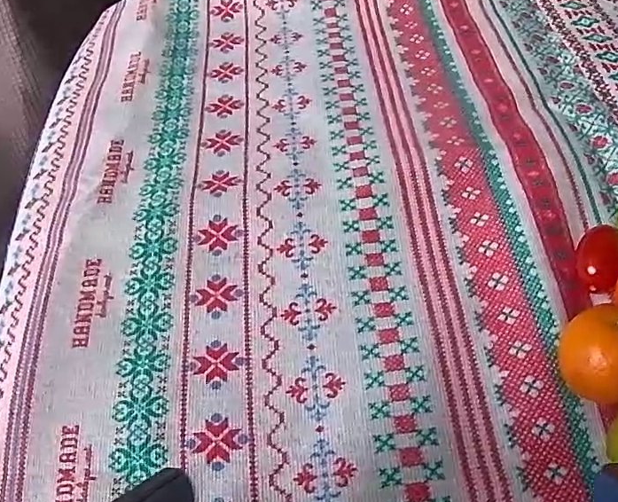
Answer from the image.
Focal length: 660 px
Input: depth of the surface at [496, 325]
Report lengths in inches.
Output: 8.4
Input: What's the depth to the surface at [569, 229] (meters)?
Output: 0.235
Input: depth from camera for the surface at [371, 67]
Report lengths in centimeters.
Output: 31.9
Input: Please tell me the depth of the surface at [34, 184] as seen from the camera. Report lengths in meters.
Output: 0.292
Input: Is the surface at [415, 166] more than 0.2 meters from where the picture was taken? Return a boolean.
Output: True
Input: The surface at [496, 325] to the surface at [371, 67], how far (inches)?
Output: 6.3
